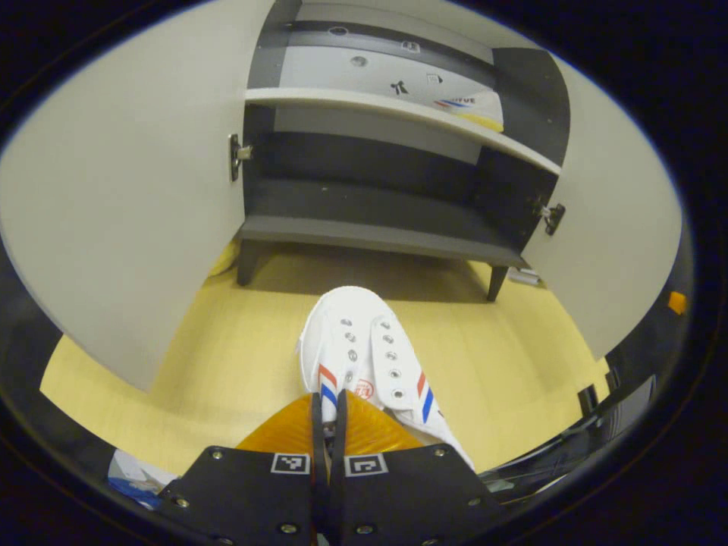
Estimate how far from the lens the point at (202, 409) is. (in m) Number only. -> 0.170
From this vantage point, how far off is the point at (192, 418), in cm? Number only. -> 15.8
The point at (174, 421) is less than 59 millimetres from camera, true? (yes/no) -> No.
